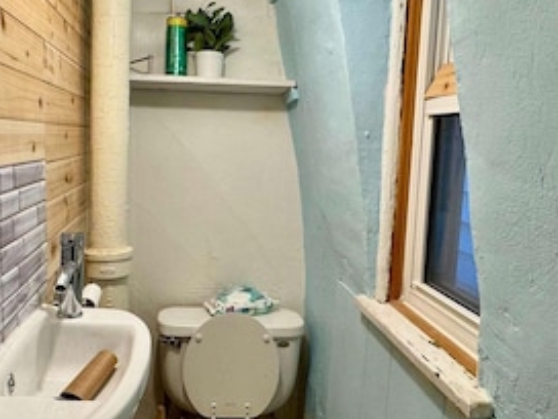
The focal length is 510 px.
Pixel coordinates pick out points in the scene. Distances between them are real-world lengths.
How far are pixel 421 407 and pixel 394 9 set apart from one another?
1.05 meters

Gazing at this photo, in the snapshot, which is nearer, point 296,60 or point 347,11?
point 347,11

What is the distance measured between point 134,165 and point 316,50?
0.86m

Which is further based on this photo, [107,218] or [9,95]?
[107,218]

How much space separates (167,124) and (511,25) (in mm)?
1456

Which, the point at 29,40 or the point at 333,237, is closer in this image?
the point at 29,40

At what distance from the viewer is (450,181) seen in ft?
4.64

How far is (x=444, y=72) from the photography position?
1.39 metres

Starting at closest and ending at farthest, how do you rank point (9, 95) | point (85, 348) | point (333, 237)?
point (9, 95)
point (85, 348)
point (333, 237)

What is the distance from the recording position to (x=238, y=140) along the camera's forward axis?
207 cm

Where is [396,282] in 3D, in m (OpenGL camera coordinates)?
(0.33, -0.21, -1.53)

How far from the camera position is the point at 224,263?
2.12m

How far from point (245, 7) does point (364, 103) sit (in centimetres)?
85

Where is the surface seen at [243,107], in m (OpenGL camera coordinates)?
(-0.16, 0.42, -2.06)

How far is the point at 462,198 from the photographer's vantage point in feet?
4.43

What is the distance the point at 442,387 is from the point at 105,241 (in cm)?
112

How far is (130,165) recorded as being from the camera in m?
1.99

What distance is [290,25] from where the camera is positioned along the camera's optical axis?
6.16 ft

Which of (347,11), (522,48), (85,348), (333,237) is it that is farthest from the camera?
(333,237)

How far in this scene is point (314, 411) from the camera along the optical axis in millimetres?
1940

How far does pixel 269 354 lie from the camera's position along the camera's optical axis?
1.90 meters

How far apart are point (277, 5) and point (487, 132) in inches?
53.3

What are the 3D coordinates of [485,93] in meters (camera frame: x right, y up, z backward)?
(0.33, 0.19, -0.88)
